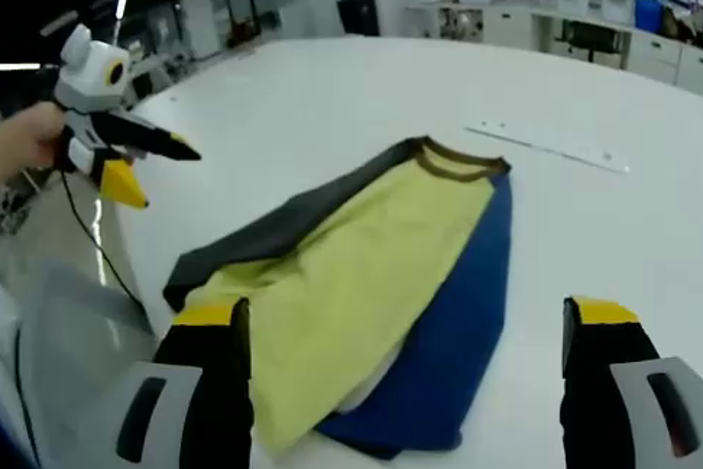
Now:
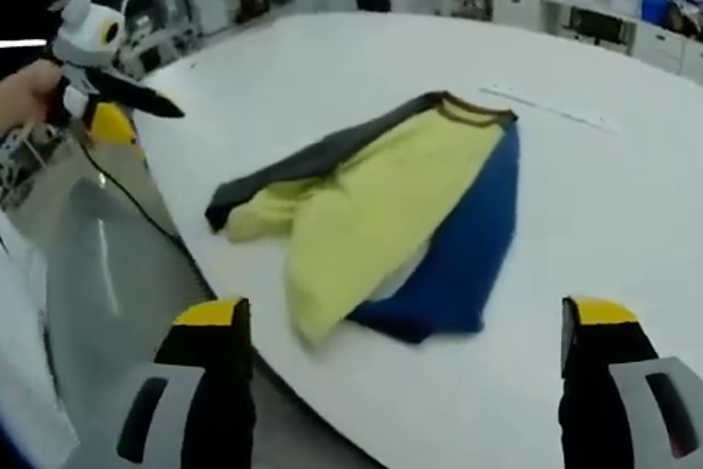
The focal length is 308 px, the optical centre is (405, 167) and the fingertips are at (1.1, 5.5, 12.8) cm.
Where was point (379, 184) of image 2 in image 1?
[347, 265]
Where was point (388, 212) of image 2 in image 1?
[355, 304]
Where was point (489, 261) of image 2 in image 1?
[473, 364]
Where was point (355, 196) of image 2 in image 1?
[318, 281]
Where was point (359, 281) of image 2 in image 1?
[325, 391]
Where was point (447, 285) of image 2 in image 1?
[422, 400]
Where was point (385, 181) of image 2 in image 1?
[354, 260]
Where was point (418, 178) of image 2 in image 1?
[392, 256]
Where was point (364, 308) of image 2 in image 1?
[331, 423]
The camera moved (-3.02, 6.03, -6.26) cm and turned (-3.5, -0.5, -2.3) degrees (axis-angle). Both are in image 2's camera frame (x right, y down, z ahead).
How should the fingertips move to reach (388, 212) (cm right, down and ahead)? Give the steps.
Same point in image 1: (355, 304)
Lens distortion: too large to triangulate
Estimated depth ≈ 33.2 cm
Right of the camera = (x − centre x) × depth / focal length = (388 − 405) × 33.2 / 308 = -1.8 cm
Down from the camera = (y − centre y) × depth / focal length = (212 − 167) × 33.2 / 308 = 4.9 cm
From the fingertips = (right, down, depth) − fingertips = (-1.8, 4.9, 33.2) − (1.1, 5.5, 12.8) = (-2.9, -0.6, 20.4) cm
Would the fingertips close on that exact spot? no
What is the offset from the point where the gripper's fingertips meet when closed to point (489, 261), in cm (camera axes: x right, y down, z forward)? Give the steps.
Same point in image 1: (473, 364)
Lens distortion: too large to triangulate
Estimated depth ≈ 27.2 cm
Right of the camera ≈ 7.9 cm
Down from the camera ≈ 8.8 cm
From the fingertips = (right, down, depth) − fingertips = (7.9, 8.8, 27.2) − (1.1, 5.5, 12.8) = (6.8, 3.3, 14.4) cm
Would the fingertips close on that exact spot? no
